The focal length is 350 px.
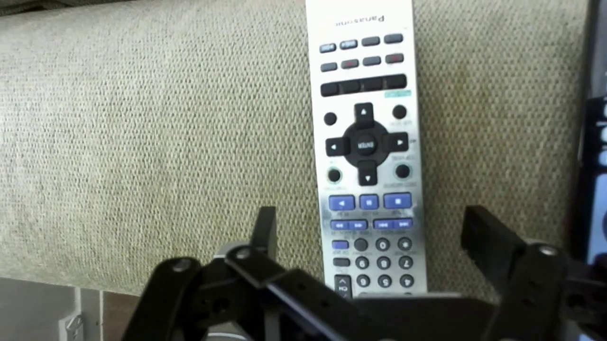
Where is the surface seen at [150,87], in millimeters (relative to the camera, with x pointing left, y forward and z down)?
(100, 223, -55)

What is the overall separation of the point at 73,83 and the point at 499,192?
27.4 centimetres

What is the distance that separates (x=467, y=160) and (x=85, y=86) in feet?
0.801

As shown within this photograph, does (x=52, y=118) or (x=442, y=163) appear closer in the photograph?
(x=442, y=163)

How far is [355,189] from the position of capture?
17.8 cm

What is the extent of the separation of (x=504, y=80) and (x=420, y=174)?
6.6 centimetres

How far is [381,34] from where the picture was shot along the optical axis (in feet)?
0.566

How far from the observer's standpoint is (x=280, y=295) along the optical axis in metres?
0.087

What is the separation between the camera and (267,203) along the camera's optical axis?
0.668 feet

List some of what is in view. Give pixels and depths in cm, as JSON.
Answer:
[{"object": "silver remote", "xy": [370, 166], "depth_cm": 17.5}]

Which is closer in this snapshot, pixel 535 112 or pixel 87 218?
pixel 535 112

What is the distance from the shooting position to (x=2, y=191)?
0.826 ft

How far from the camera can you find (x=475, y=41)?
186 mm

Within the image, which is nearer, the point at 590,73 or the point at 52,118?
the point at 590,73

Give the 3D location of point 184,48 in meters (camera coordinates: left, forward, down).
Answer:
(0.079, 0.227, -0.082)

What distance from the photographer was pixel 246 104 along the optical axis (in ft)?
0.676

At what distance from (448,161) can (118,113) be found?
8.00 inches

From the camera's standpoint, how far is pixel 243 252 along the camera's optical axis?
0.374 feet
